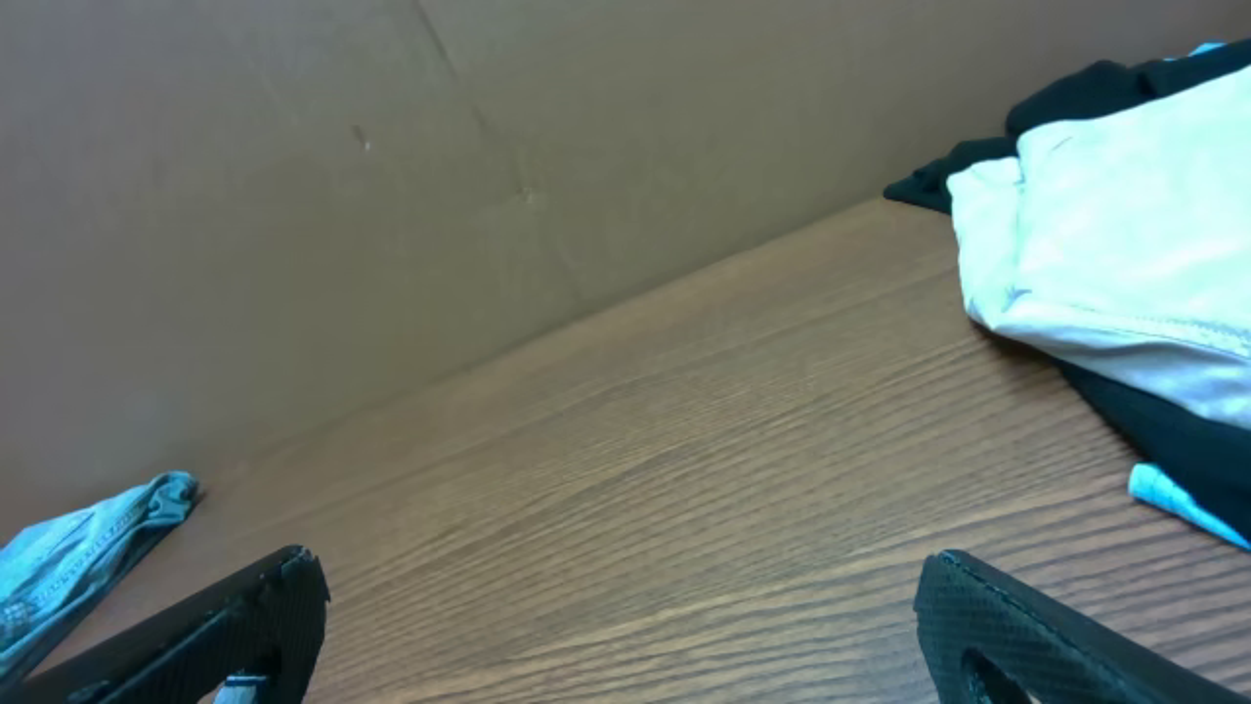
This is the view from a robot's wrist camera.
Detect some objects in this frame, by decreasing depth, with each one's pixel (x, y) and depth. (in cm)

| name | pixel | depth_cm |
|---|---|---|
| blue denim cloth | [53, 573] | 58.7 |
| black cloth | [1103, 88] | 50.9 |
| white cloth | [1117, 247] | 34.0 |
| light blue cloth | [1148, 484] | 24.7 |
| black cloth | [1210, 460] | 24.0 |

